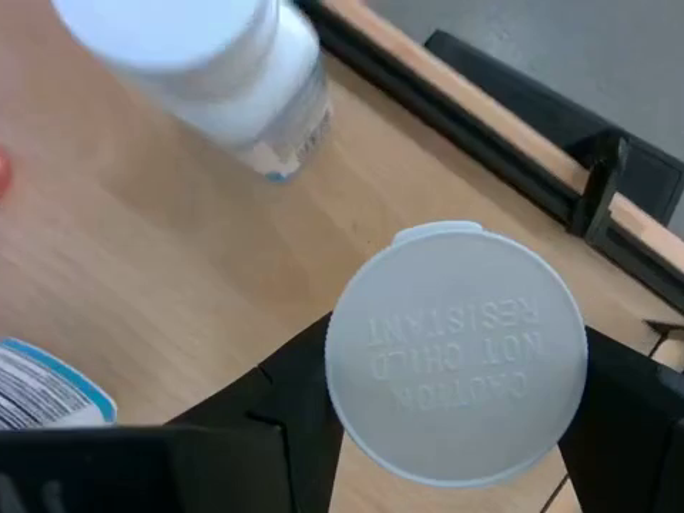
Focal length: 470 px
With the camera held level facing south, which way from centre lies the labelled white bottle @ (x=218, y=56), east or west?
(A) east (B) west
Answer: A
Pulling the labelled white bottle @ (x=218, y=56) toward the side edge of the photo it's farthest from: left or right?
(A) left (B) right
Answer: B
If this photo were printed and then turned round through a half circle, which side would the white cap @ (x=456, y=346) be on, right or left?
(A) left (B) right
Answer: A
